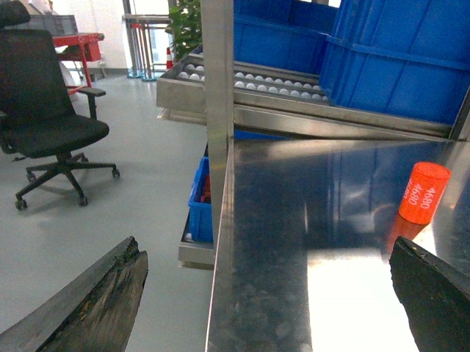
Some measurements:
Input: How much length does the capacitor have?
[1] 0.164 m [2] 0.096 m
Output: 2
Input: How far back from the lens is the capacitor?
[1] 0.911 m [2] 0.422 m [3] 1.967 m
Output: 2
